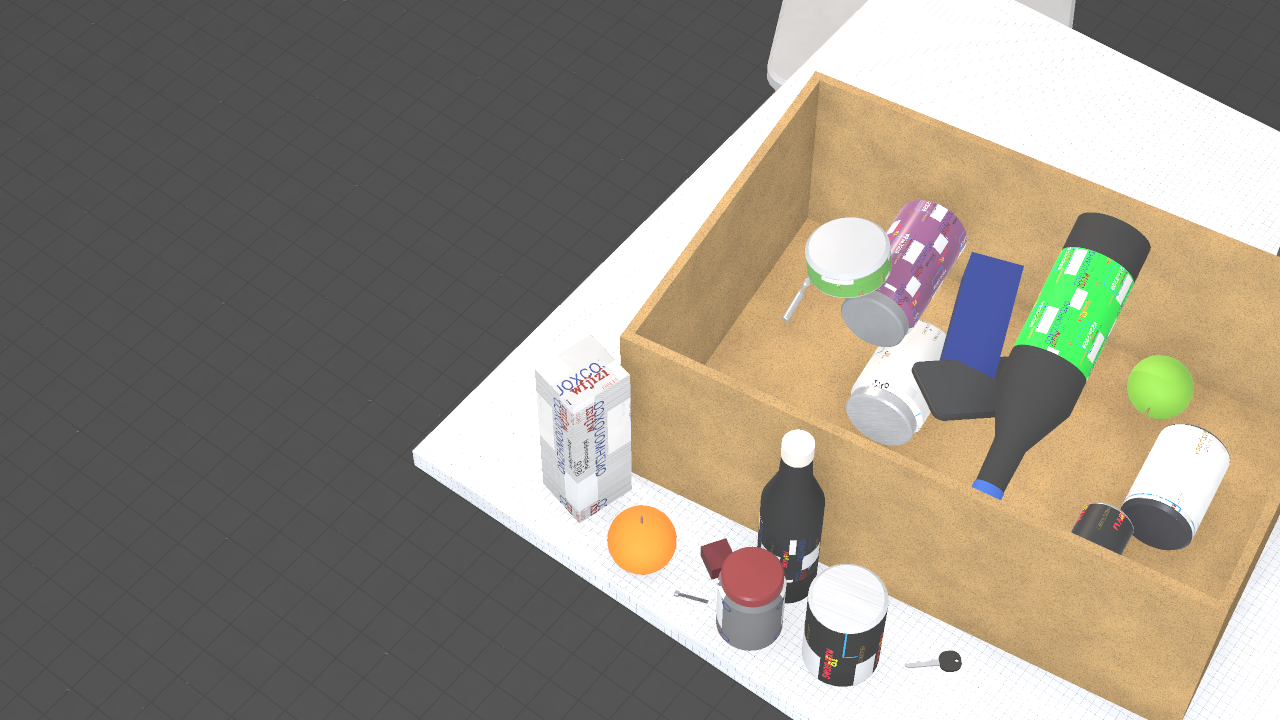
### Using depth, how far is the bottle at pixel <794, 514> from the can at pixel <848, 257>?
around 0.29 m

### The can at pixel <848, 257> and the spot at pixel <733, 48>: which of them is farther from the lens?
the spot at pixel <733, 48>

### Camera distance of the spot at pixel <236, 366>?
around 3.43 m

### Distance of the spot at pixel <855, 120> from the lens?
around 2.22 m

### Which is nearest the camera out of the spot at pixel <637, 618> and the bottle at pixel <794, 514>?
the bottle at pixel <794, 514>

